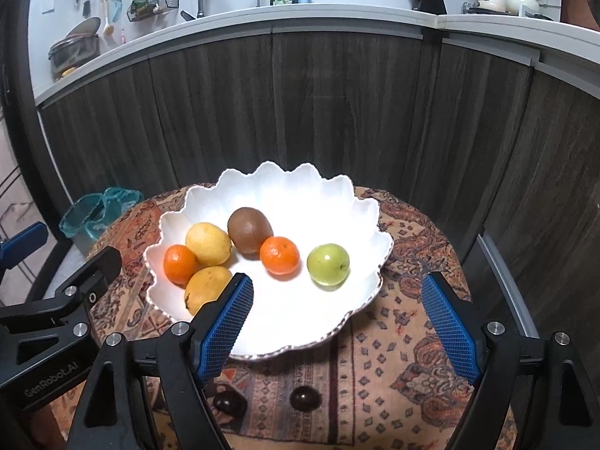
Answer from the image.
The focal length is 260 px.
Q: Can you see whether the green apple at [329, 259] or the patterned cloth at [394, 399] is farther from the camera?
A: green apple
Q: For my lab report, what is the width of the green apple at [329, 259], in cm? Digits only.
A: 4.7
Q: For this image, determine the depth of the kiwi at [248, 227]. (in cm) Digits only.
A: 30.1
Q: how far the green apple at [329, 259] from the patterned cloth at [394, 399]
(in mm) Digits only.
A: 163
